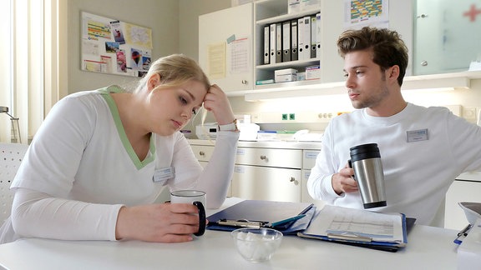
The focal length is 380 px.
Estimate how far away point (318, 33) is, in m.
2.902
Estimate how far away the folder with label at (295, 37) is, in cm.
305.1
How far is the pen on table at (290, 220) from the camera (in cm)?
92.2
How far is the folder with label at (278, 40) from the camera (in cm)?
313.3
